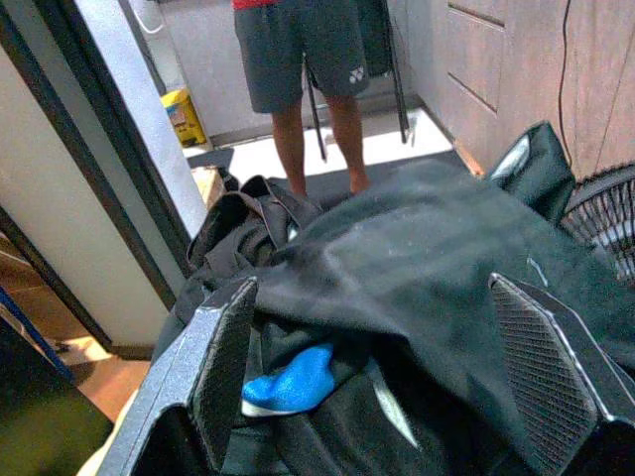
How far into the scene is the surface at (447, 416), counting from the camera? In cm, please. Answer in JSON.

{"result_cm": 16.3}

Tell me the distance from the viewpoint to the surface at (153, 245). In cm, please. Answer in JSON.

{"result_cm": 95.1}

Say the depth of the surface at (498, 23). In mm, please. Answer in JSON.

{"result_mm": 1124}

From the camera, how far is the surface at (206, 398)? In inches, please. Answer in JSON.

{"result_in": 2.9}

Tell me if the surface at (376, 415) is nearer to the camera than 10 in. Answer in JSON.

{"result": true}

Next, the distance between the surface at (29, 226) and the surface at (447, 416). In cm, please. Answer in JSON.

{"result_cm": 96.8}

